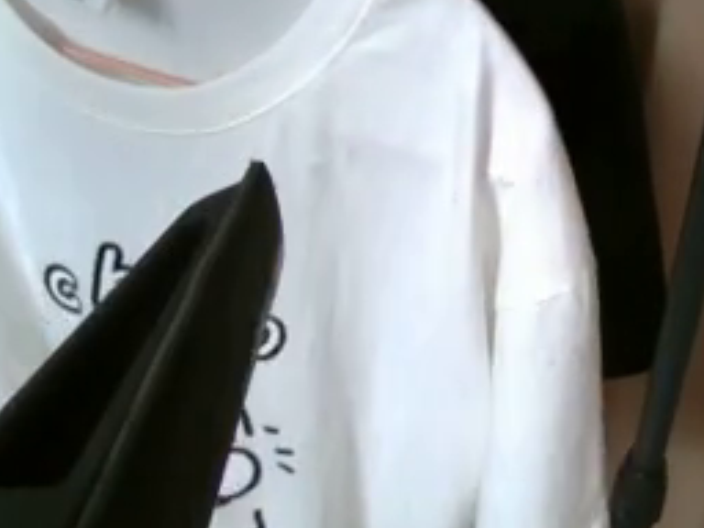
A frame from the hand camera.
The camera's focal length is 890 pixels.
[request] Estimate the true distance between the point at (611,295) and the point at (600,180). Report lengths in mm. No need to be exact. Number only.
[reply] 109
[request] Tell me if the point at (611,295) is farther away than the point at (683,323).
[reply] yes
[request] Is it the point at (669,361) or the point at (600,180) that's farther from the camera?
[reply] point at (600,180)
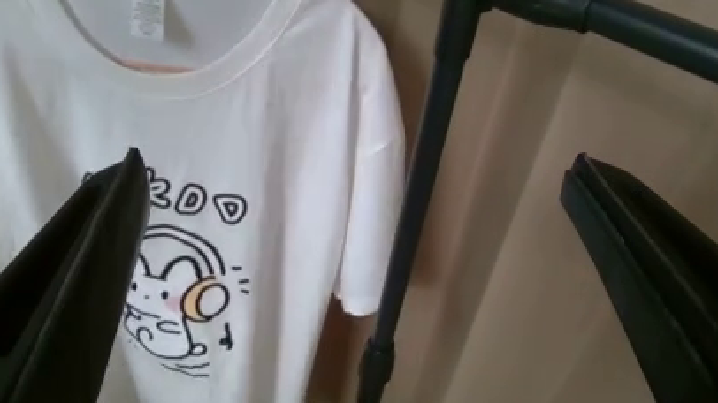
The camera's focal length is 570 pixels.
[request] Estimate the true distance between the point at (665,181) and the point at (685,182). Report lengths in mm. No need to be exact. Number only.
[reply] 15
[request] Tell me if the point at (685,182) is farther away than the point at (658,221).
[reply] yes
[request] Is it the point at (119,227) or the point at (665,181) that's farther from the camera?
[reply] point at (665,181)
